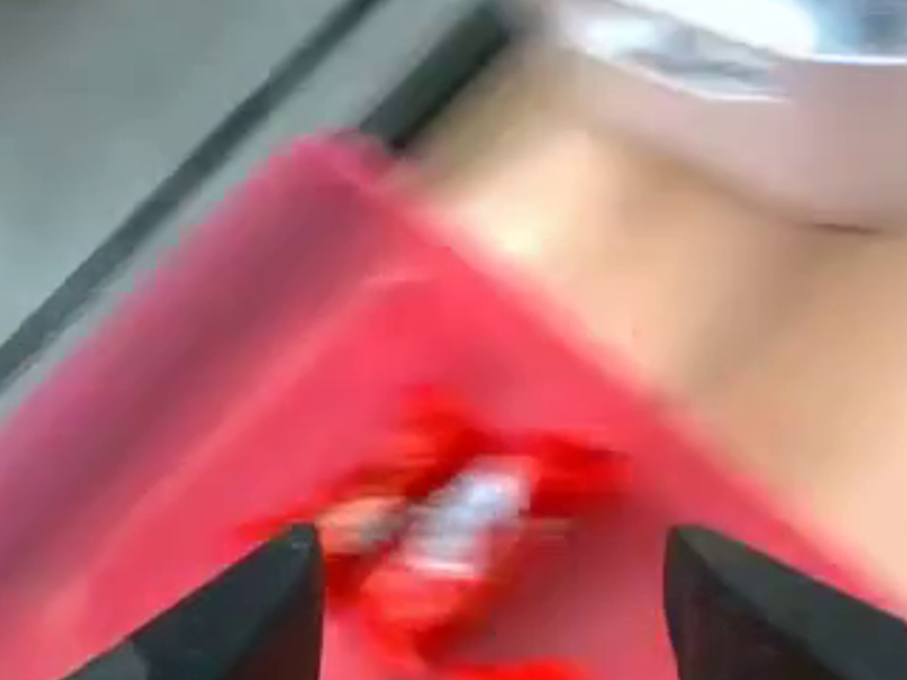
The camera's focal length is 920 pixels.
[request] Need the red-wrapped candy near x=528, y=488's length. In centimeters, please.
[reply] It's about 7.7 cm long.
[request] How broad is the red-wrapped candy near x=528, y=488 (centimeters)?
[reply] I'd say 3.3 cm.
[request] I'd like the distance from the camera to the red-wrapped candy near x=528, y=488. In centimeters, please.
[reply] 24.6 cm from the camera.
